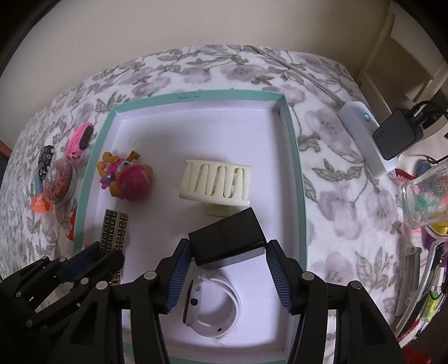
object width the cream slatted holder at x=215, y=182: 32mm
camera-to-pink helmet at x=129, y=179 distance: 136mm
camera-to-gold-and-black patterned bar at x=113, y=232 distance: 132mm
